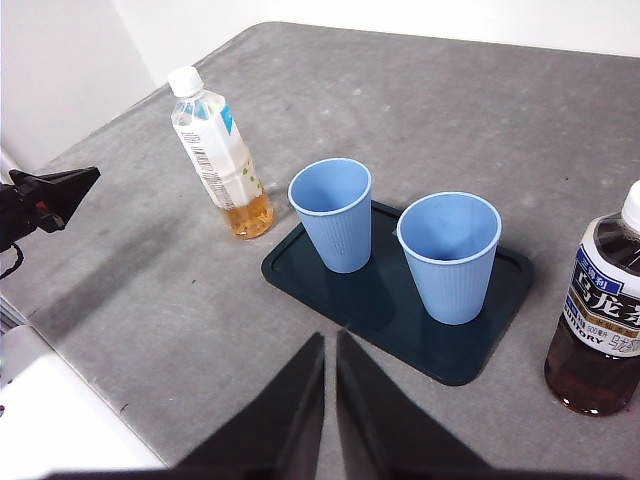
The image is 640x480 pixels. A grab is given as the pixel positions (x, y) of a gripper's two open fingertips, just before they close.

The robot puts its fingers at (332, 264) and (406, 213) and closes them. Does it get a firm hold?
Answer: No

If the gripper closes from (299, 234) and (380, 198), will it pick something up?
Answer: Yes

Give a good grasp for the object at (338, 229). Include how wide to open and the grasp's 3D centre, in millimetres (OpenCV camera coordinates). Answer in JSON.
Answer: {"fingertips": [[292, 217], [377, 193]], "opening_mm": 90, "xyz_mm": [7, -34, 461]}

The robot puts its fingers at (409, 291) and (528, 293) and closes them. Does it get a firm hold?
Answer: No

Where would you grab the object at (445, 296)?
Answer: [[395, 247], [503, 245]]

